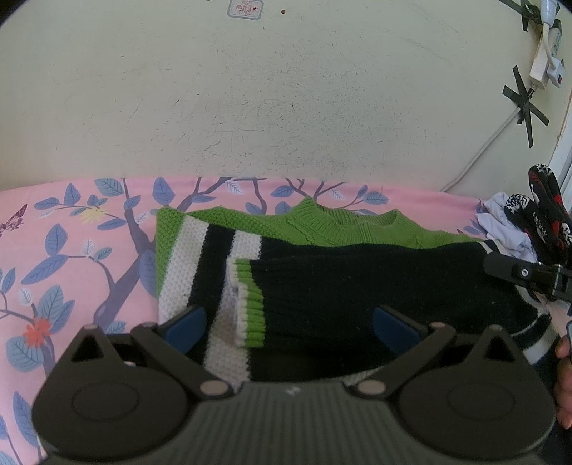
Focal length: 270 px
[INFO] farther from lens, pixel 220,334 or pixel 142,100: Pixel 142,100.
[INFO] estimated depth of pixel 238,21: 0.189 metres.
[INFO] point-to-point distance pixel 127,314–pixel 238,21: 0.275 metres.
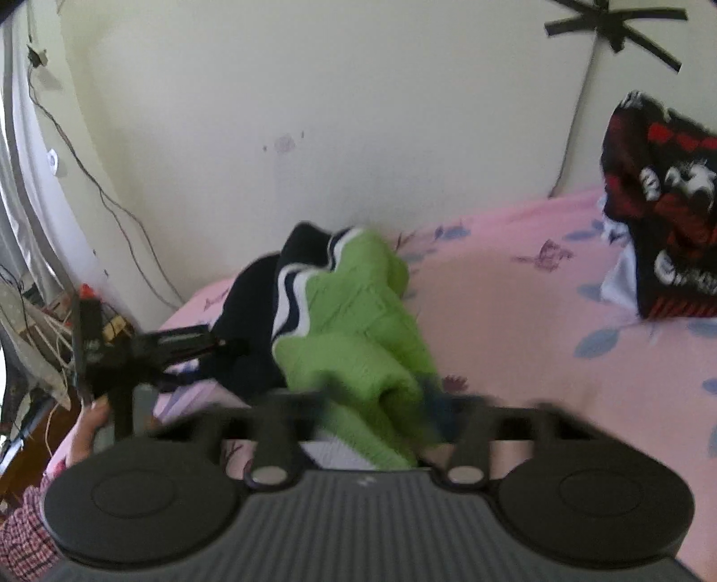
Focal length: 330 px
[INFO] farther from lens, pixel 468,140 or pixel 172,163: Pixel 172,163.
[INFO] estimated depth of pixel 502,73: 0.309 metres.
[INFO] point-to-point distance pixel 524,326–pixel 172,163: 0.684 metres.
